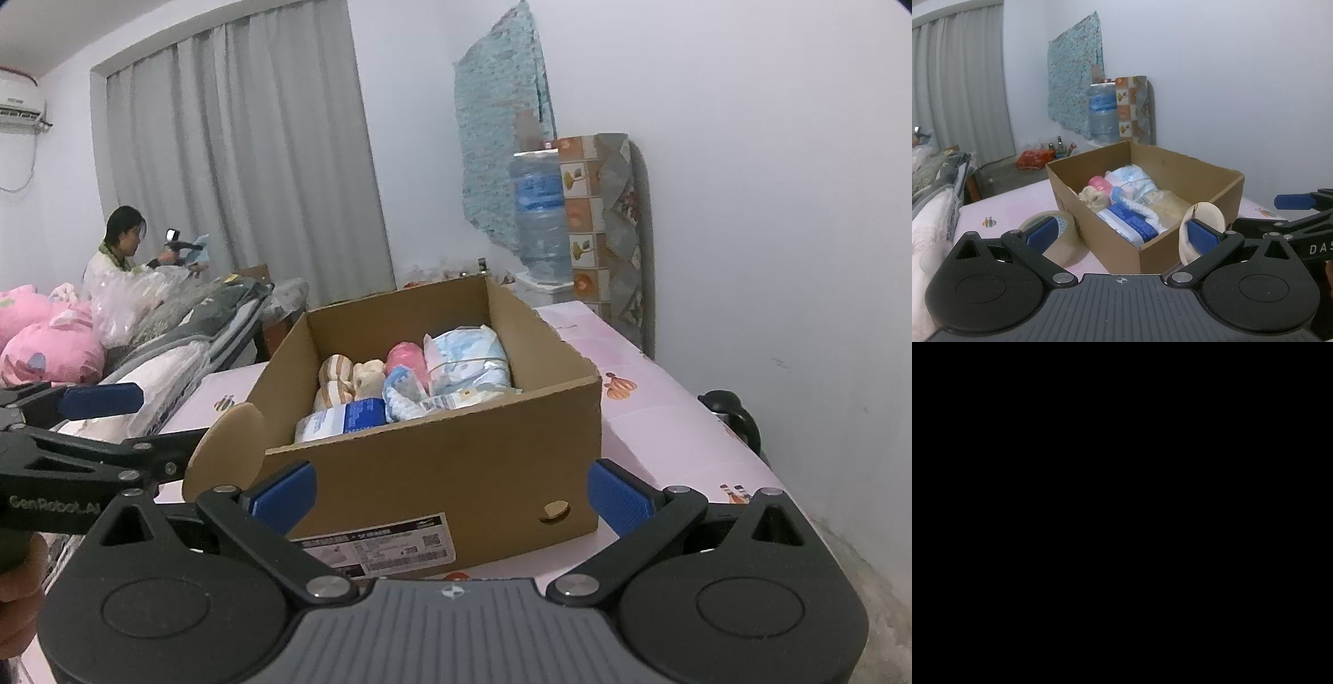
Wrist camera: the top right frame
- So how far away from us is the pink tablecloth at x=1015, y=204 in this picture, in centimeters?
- 47cm.
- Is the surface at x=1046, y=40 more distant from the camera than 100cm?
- Yes.
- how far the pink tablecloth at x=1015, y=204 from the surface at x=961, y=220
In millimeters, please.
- 182mm.
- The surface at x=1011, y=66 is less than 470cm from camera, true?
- Yes.
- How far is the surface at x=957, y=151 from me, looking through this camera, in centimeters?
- 88cm.
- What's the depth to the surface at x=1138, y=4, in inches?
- 38in.
